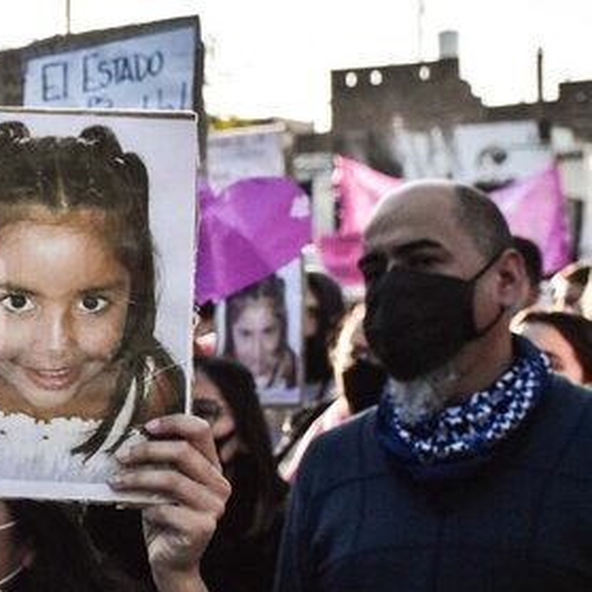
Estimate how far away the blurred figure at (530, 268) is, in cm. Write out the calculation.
Edge pixels: (522, 236), (532, 306)
Real span ~ 28.9 cm
Span in pixels = sqrt((532 - 522)**2 + (306 - 236)**2) = 71 px
Focal length ~ 1940 px
Distance from the camera = focal length * real span / span in pixels = 1940 * 28.9 / 71 = 789.7 cm
